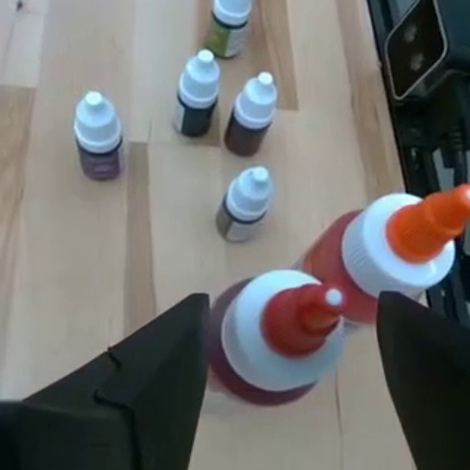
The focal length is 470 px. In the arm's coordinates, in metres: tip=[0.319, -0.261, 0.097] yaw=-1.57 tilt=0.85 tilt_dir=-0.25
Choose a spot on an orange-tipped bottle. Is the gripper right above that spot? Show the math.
Orange-tipped bottle: pixel (383, 250)
Where the gripper would land: (297, 315)
Gap right in the picture ≈ 0.023 m
Gap up in the picture ≈ 0.018 m
Picture right, in the arm's axes = (cos(yaw), sin(yaw)) = (cos(-1.57), sin(-1.57)) = (0.001, -1.000)
Picture up, in the arm's axes = (-sin(yaw), cos(yaw)) = (1.000, 0.001)
Move = gap right · picture right + gap up · picture up = 0.023 · (0.001, -1.000) + 0.018 · (1.000, 0.001) = (0.018, -0.023) m
Goal = tip + move = (0.319, -0.261) + (0.018, -0.023) = (0.337, -0.284) m
Distance to move = √(0.018² + (-0.023)²) = 0.029 m
Lined up (within 0.02 m)? 0.029 ≥ 0.02, so no
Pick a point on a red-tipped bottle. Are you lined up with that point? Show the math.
Red-tipped bottle: pixel (275, 321)
Where the gripper would land: (297, 315)
Gap right in the picture ≈ -0.008 m
Gap up in the picture ≈ -0.005 m
Picture right, in the arm's axes = (cos(yaw), sin(yaw)) = (cos(-1.57), sin(-1.57)) = (0.001, -1.000)
Picture up, in the arm's axes = (-sin(yaw), cos(yaw)) = (1.000, 0.001)
Move = gap right · picture right + gap up · picture up = -0.008 · (0.001, -1.000) + (-0.005) · (1.000, 0.001) = (-0.005, 0.008) m
Goal = tip + move = (0.319, -0.261) + (-0.005, 0.008) = (0.314, -0.253) m
Distance to move = √((-0.005)² + 0.008²) = 0.009 m
Lined up (within 0.02 m)? 0.009 < 0.02, so yes
